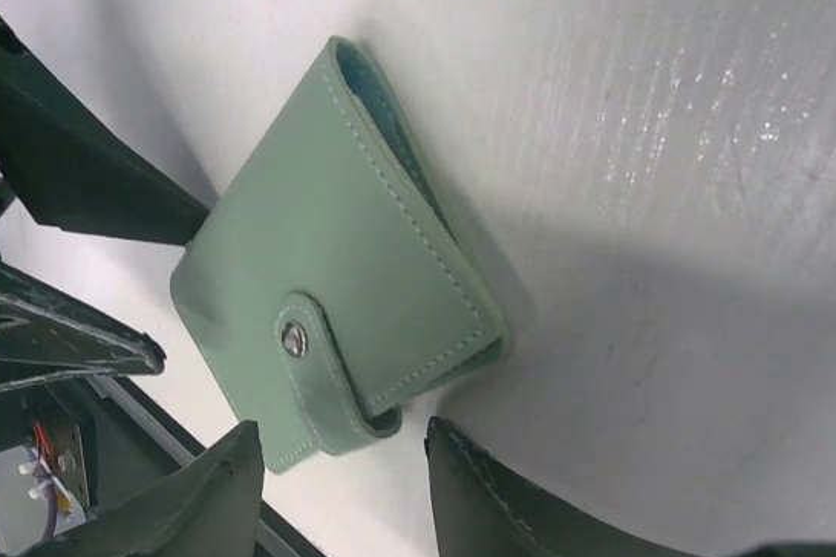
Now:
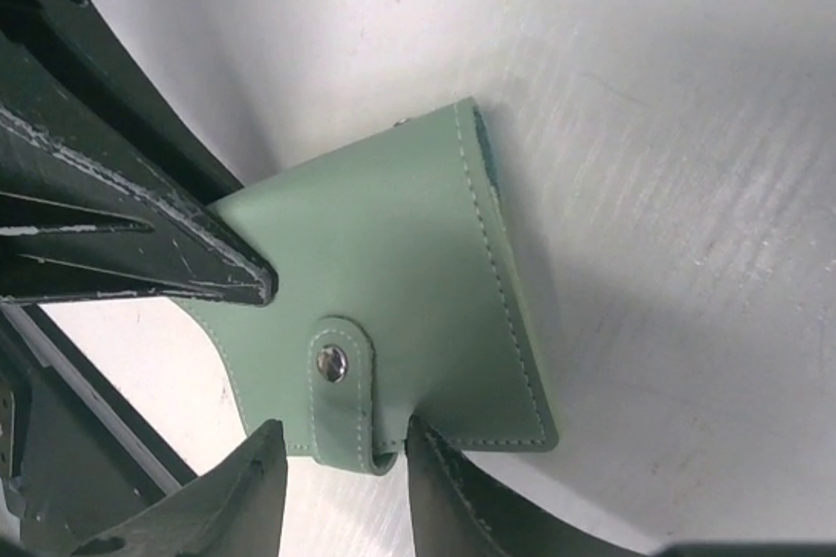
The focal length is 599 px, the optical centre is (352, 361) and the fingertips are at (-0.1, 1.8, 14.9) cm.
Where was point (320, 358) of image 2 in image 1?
[285, 337]
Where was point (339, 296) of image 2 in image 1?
[285, 272]
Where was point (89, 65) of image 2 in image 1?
[26, 100]
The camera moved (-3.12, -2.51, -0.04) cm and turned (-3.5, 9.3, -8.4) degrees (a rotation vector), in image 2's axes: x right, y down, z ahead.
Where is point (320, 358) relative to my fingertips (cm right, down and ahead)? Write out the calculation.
In image 1: (285, 337)
Lens distortion: small
Without the rotation = (285, 337) rotated by (3.5, -9.3, 8.4) degrees = (191, 282)
Parallax in x = 191 - 320 = -129 px
Pixels from centre = 191 - 352 = -161 px
Depth = (focal length · move right - pixels from centre · move ahead) / parallax = (599 · (-3.12) - (-161) · (-0.04)) / (-129) = (-1868.88 - 6.44) / (-129) = -1875.32 / (-129) = 14.5 cm
Right of the camera = (x - centre x) · depth / focal length = (320 - 352) · 14.5 / 599 = -0.8 cm
Down from the camera = (y - centre y) · depth / focal length = (358 - 361) · 14.5 / 599 = -0.1 cm
From the fingertips = (right, down, depth) - fingertips = (-0.8, -0.1, 14.5) - (-0.1, 1.8, 14.9) = (-0.7, -1.9, -0.4) cm
Would closing now pinch that exact spot? maybe
